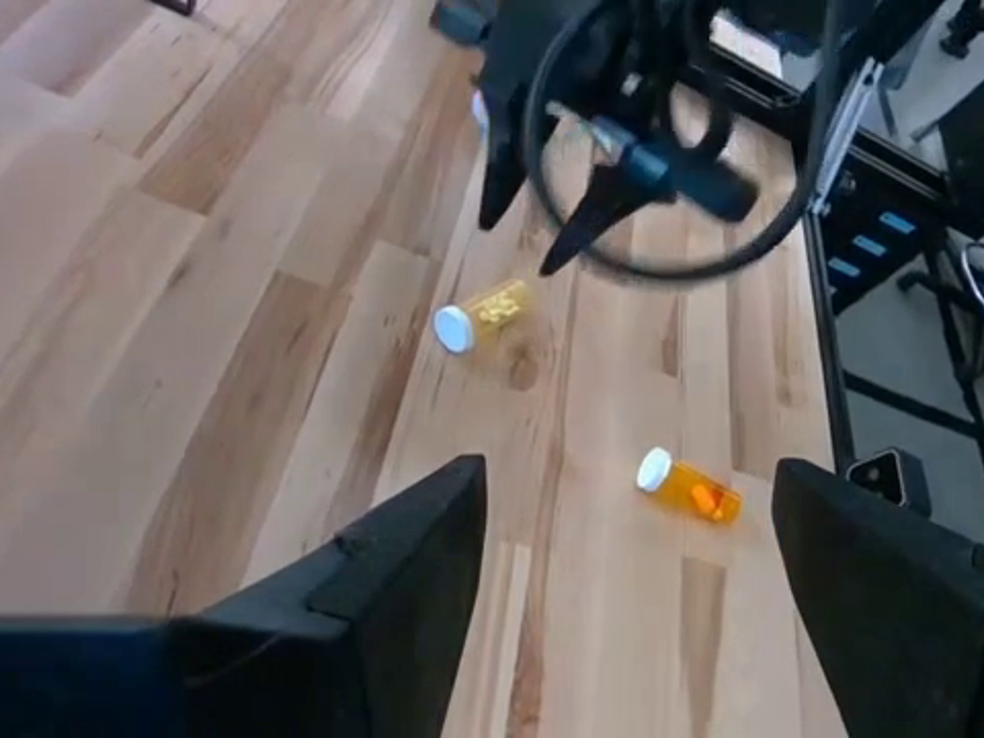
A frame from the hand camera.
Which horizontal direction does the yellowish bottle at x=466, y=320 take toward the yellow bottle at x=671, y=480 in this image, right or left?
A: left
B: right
B: right

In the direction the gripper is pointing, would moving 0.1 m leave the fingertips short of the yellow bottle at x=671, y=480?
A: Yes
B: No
A: Yes

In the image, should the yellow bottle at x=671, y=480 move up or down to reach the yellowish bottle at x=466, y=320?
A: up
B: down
A: up

